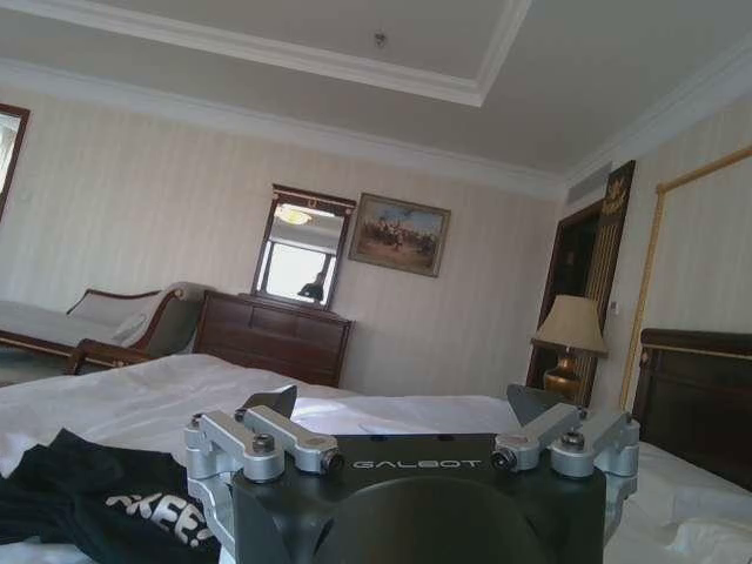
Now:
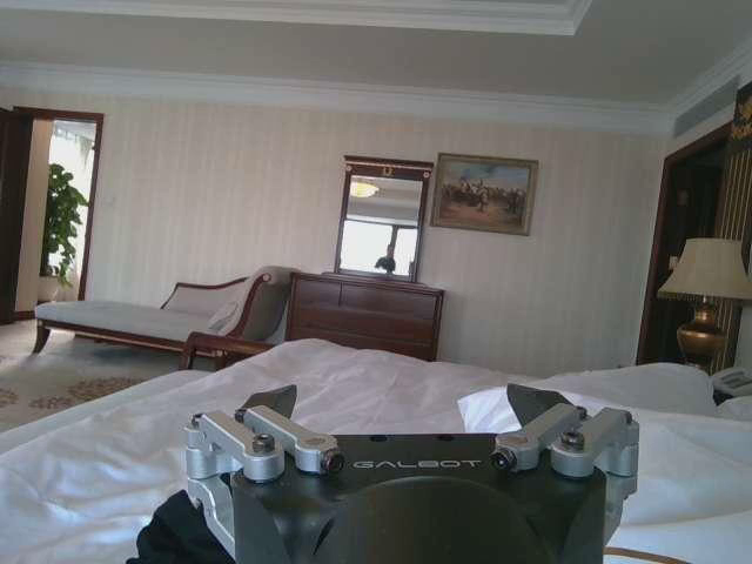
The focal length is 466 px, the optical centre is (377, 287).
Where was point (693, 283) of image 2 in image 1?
[558, 334]
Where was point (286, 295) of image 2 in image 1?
[197, 312]
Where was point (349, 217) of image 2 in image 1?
[275, 241]
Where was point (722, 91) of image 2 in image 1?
[604, 169]
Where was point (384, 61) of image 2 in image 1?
[317, 103]
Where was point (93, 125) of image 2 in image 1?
[17, 119]
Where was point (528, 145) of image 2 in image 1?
[443, 195]
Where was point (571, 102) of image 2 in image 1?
[484, 162]
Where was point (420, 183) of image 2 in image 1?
[341, 219]
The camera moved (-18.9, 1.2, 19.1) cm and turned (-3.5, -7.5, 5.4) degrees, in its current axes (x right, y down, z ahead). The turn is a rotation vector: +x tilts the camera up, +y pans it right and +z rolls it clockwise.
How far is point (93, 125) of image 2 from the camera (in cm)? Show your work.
Same point in image 1: (17, 119)
Lens distortion: small
Without the rotation = (17, 119) rotated by (3.5, 7.5, -5.4) degrees = (86, 132)
Shift in x = 86 - 93 = -7 px, too small to triangulate
Depth by eye ~ 413.1 cm
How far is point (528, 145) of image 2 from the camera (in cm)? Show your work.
Same point in image 1: (443, 195)
Lens distortion: small
Without the rotation = (443, 195) rotated by (3.5, 7.5, -5.4) degrees = (497, 153)
Shift in x = 497 - 528 = -31 px
Pixels from centre = 497 - 377 = 120 px
Depth = (focal length * move right - pixels from centre * move ahead) / shift = (466 * (-18.9) - 120 * 19.1) / (-31) = (-8807.4 - 2292) / (-31) = -11099.4 / (-31) = 358.0 cm
